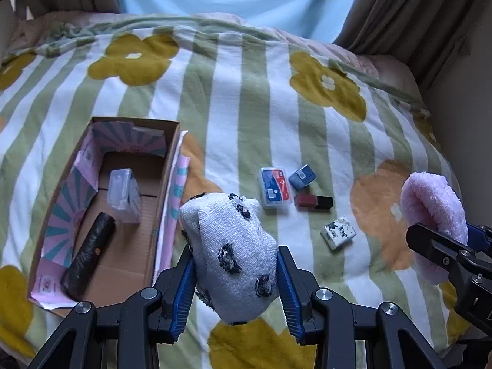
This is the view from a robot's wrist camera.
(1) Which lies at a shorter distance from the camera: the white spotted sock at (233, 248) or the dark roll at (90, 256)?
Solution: white spotted sock
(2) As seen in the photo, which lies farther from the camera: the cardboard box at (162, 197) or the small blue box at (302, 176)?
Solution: small blue box
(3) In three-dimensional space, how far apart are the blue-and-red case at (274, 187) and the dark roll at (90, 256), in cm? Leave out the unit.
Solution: 33.4
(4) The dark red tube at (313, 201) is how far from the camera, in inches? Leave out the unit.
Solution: 16.9
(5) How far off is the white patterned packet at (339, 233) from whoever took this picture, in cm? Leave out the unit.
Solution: 39.5
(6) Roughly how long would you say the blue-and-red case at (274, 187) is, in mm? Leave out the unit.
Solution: 78
